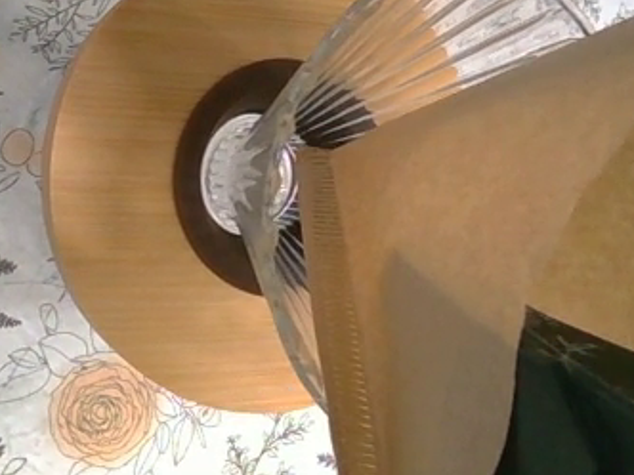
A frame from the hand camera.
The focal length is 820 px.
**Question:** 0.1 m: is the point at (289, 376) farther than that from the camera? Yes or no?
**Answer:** yes

